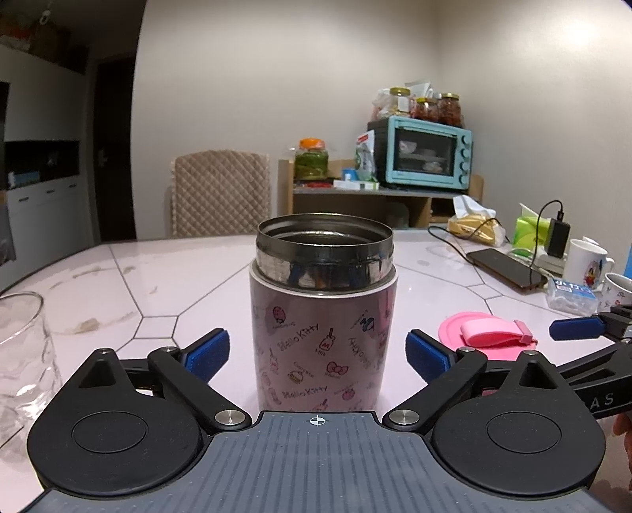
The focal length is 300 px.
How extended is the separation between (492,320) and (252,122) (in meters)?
1.28

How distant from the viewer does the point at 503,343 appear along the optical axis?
0.662ft

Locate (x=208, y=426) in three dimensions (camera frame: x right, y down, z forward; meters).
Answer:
(-0.027, 0.041, 0.061)

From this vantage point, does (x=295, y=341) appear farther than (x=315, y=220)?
No

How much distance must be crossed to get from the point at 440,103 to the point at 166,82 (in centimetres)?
126.7

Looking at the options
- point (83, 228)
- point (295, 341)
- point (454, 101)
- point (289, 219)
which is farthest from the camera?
point (83, 228)

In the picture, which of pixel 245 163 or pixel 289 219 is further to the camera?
pixel 245 163

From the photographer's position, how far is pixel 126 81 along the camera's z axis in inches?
79.78

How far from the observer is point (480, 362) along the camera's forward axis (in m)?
0.08

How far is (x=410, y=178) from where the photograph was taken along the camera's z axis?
1.17 metres

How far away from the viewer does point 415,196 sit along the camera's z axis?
1.12 meters

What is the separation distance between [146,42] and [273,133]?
2.751ft

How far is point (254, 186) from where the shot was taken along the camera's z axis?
3.888 feet

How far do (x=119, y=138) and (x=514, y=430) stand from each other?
317.3 cm

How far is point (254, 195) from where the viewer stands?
3.907 ft

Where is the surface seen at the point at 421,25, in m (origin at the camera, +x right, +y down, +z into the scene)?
(0.584, -1.314, 1.188)

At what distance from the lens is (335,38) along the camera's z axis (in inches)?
45.30

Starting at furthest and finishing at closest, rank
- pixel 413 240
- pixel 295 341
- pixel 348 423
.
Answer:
pixel 413 240 → pixel 295 341 → pixel 348 423

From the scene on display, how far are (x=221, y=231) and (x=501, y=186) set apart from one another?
1198 millimetres

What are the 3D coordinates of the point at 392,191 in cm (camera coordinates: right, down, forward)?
(29.2, -26.4, 110.7)

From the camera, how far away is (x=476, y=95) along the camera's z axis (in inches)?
42.55

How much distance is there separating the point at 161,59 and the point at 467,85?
1.47 m

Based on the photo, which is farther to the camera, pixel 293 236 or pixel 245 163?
pixel 245 163
